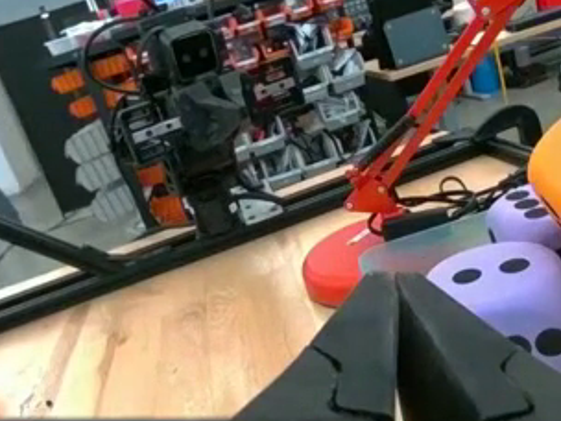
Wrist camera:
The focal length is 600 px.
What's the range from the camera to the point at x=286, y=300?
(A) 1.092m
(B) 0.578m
B
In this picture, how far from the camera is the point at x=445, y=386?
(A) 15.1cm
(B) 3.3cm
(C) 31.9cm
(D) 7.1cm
D
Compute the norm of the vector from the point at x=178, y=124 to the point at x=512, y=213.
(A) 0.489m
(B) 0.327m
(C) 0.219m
B
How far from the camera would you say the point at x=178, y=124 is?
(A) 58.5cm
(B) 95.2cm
A
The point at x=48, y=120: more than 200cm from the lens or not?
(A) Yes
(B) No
A
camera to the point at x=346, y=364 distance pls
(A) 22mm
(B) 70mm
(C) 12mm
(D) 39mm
B
